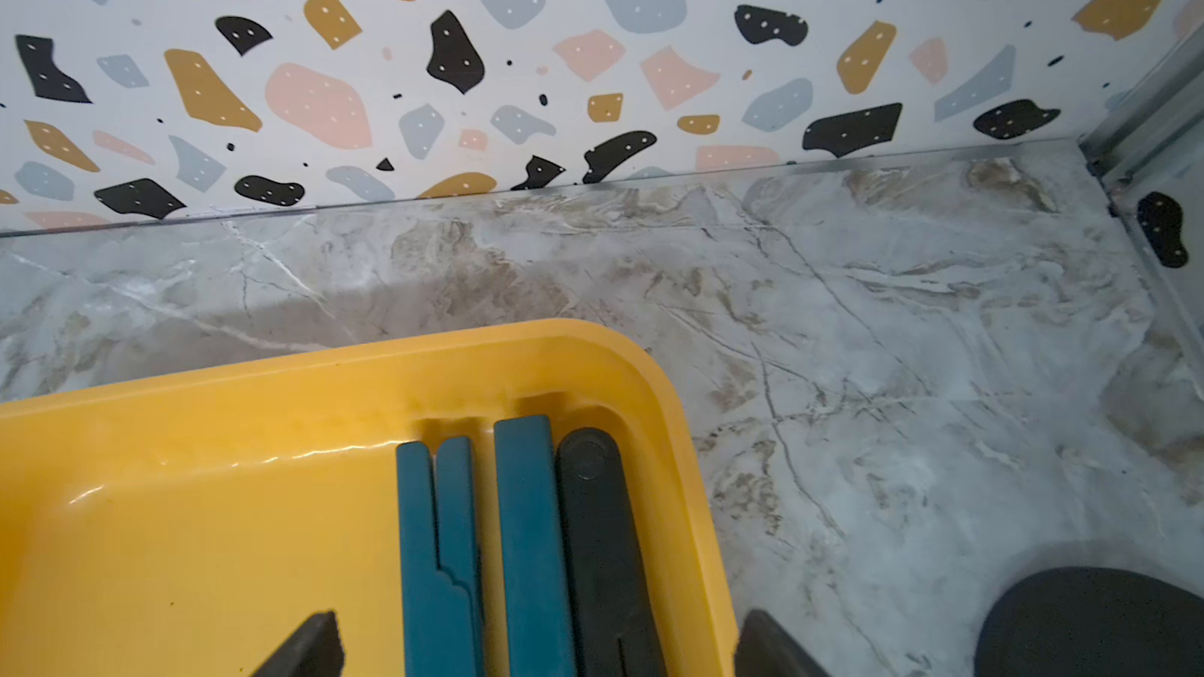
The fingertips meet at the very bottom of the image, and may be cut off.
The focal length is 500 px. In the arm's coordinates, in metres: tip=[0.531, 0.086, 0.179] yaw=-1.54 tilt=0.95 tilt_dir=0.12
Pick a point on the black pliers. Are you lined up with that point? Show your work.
Black pliers: at (602, 567)
Where the gripper would land if lowered straight down: (581, 637)
Gap right in the picture ≈ 0.010 m
Gap up in the picture ≈ 0.025 m
Picture right, in the arm's axes = (cos(yaw), sin(yaw)) = (cos(-1.54), sin(-1.54)) = (0.031, -1.000)
Picture up, in the arm's axes = (-sin(yaw), cos(yaw)) = (1.000, 0.031)
Move = gap right × picture right + gap up × picture up = 0.010 × (0.031, -1.000) + 0.025 × (1.000, 0.031) = (0.025, -0.009) m
Target = tip + move = (0.531, 0.086) + (0.025, -0.009) = (0.556, 0.077) m
Length of the move = √(0.025² + (-0.009)²) = 0.027 m
Lined up (within 0.02 m)? 0.027 ≥ 0.02, so no
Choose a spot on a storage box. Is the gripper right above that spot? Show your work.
Storage box: at (67, 529)
Where the gripper would land if lowered straight down: (581, 637)
Gap right in the picture ≈ -0.284 m
Gap up in the picture ≈ 0.046 m
Picture right, in the arm's axes = (cos(yaw), sin(yaw)) = (cos(-1.54), sin(-1.54)) = (0.031, -1.000)
Picture up, in the arm's axes = (-sin(yaw), cos(yaw)) = (1.000, 0.031)
Move = gap right × picture right + gap up × picture up = -0.284 × (0.031, -1.000) + 0.046 × (1.000, 0.031) = (0.037, 0.285) m
Target = tip + move = (0.531, 0.086) + (0.037, 0.285) = (0.568, 0.371) m
Length of the move = √(0.037² + 0.285²) = 0.287 m
Lined up (within 0.02 m)? 0.287 ≥ 0.02, so no
